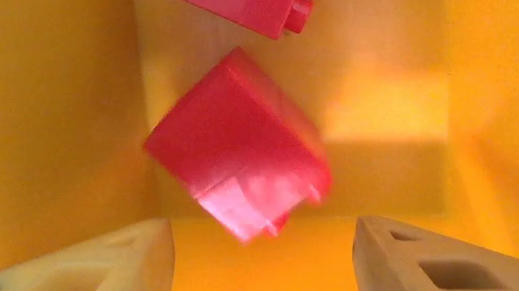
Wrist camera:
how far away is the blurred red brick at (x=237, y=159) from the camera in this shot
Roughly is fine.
4 in.
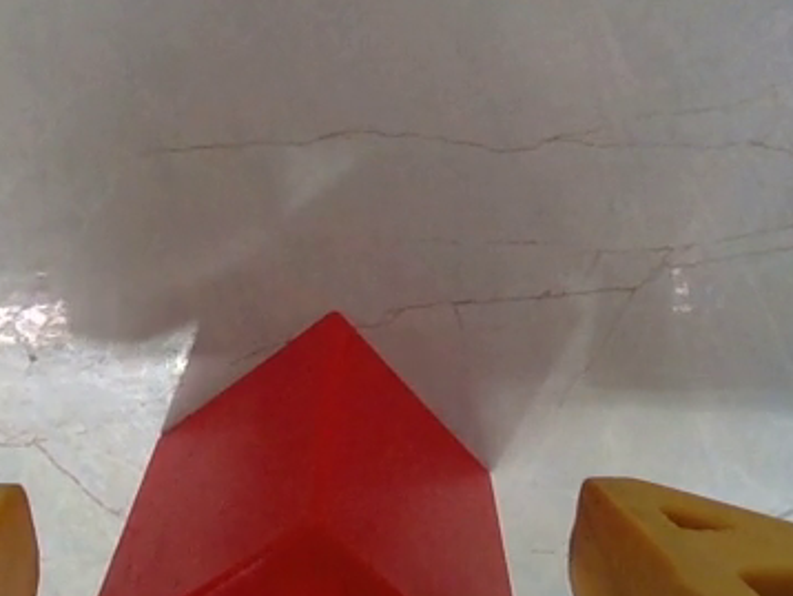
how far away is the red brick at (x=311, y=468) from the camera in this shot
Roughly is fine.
3 in.
